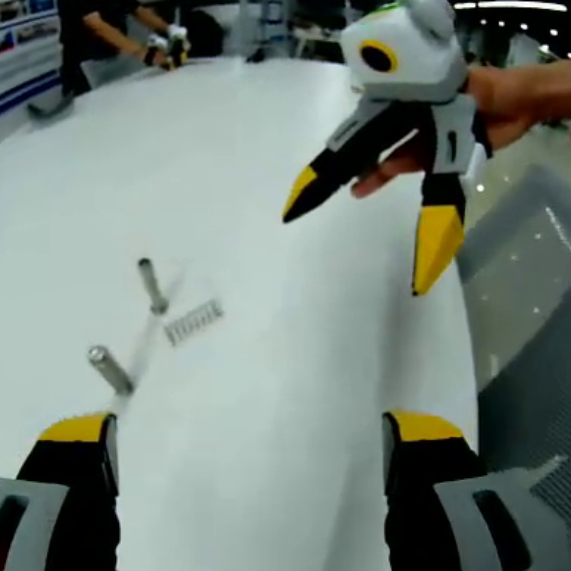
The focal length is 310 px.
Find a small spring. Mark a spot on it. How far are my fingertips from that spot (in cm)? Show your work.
Where the fingertips would meet: pixel (253, 416), depth ≈ 11.6 cm
Small spring: pixel (208, 314), depth ≈ 26.7 cm
Forward = object depth - fingertip depth = 26.7 - 11.6 = 15.1 cm
Right of the fingertips ≈ -3.5 cm
Down from the fingertips ≈ -2.1 cm
Total distance = √(forward² + right² + down²) = √(15.1² + (-3.5)² + (-2.1)²) = 15.6 cm
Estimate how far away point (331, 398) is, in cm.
21.1
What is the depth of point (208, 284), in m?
0.29
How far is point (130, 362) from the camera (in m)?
0.23
